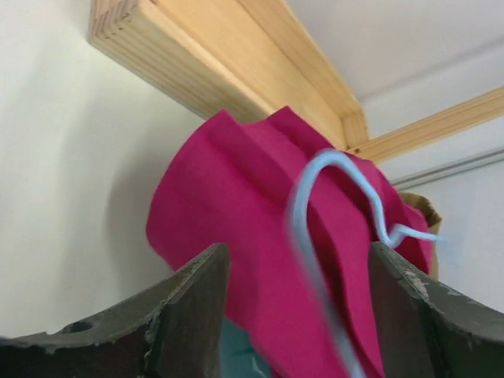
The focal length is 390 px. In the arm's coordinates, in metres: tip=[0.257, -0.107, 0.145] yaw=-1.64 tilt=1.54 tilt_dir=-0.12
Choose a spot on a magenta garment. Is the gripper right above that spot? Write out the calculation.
Magenta garment: at (237, 164)
Spot straight below the gripper: (71, 315)
Gap right in the image ≈ 0.016 m
Gap up in the image ≈ 0.080 m
Image right, in the arm's axes = (cos(yaw), sin(yaw)) = (cos(-1.64), sin(-1.64)) = (-0.069, -0.998)
Image up, in the arm's axes = (-sin(yaw), cos(yaw)) = (0.998, -0.069)
Move = gap right * image right + gap up * image up = 0.016 * (-0.069, -0.998) + 0.080 * (0.998, -0.069) = (0.079, -0.021) m
New position = tip + move = (0.257, -0.107) + (0.079, -0.021) = (0.336, -0.128) m
Distance to move = sqrt(0.079^2 + (-0.021)^2) = 0.082 m
Lined up (within 0.02 m)? 0.082 >= 0.02, so no
